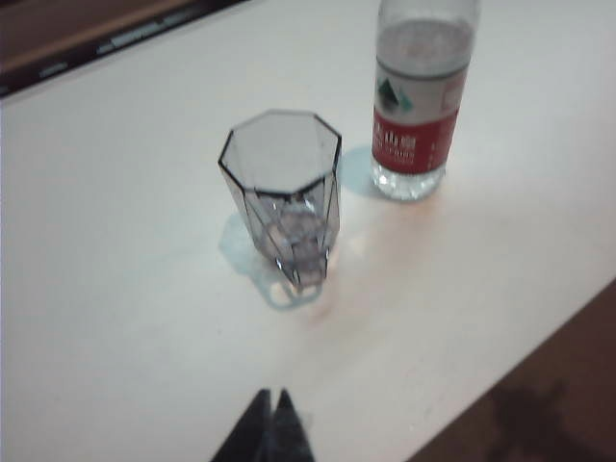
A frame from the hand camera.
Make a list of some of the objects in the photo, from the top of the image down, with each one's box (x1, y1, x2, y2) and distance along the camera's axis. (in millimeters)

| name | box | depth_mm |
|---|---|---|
| plastic water bottle | [372, 0, 479, 200] | 266 |
| clear drinking glass | [218, 110, 342, 289] | 330 |

